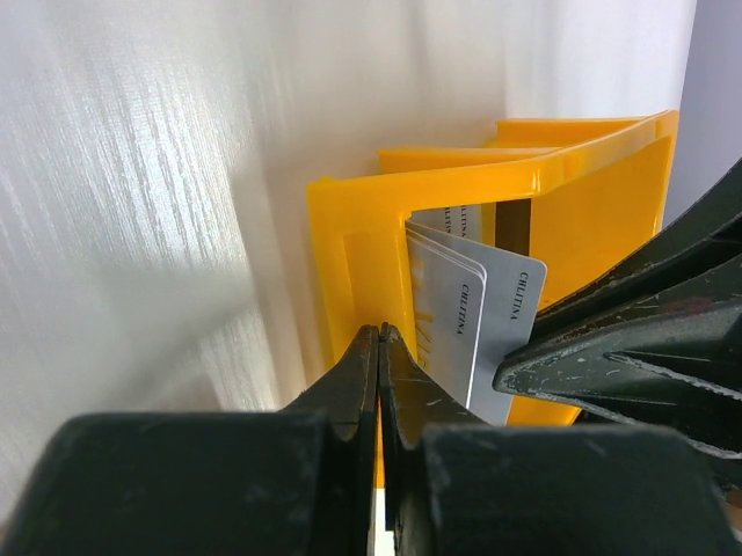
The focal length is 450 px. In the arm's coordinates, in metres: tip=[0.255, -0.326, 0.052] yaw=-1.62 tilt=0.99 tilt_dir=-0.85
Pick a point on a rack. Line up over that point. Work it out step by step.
Rack: pixel (348, 255)
Going straight down, the gripper lands at: (306, 311)
Error right in the image ~ -0.008 m, ignoring height (the point only appears right of the landing spot because of the viewpoint)
Error up in the image ~ 0.028 m
Image right, in the arm's axes = (cos(yaw), sin(yaw)) = (cos(-1.62), sin(-1.62)) = (-0.049, -0.999)
Image up, in the arm's axes = (-sin(yaw), cos(yaw)) = (0.999, -0.049)
Move = error right * image right + error up * image up = -0.008 * (-0.049, -0.999) + 0.028 * (0.999, -0.049) = (0.028, 0.007) m
Target = tip + move = (0.255, -0.326) + (0.028, 0.007) = (0.283, -0.319) m
Distance to move = sqrt(0.028**2 + 0.007**2) = 0.029 m
Already lined up (within 0.02 m)? 0.029 >= 0.02, so no
